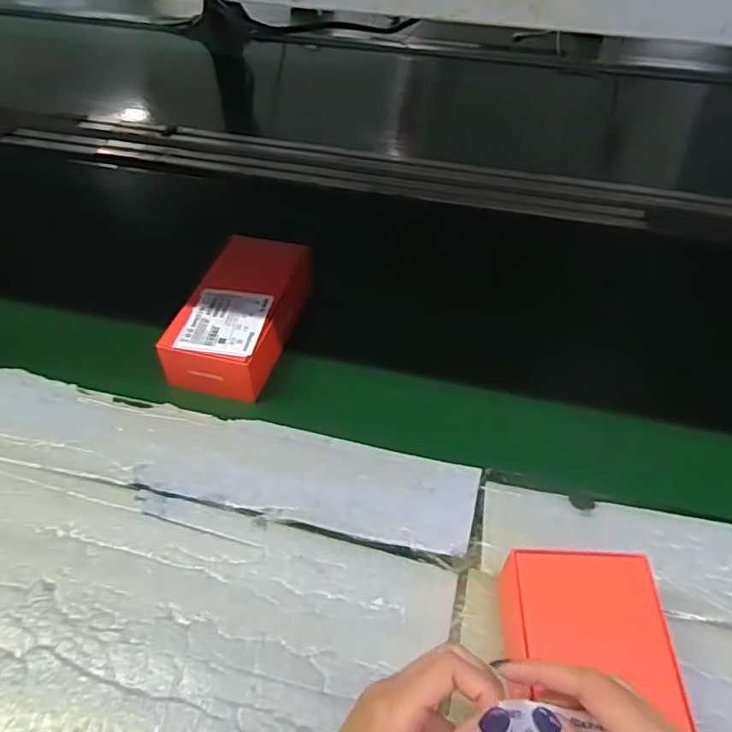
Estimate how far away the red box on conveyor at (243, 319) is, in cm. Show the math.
Edge pixels: (274, 240), (196, 391)
Physical size: about 17.4 cm
Size in pixels = sqrt((274 - 196)^2 + (391 - 240)^2) = 170 px
Focal length: about 580 px
Depth = focal length * physical size / size in pixels = 580 * 17.4 / 170 = 59.4 cm
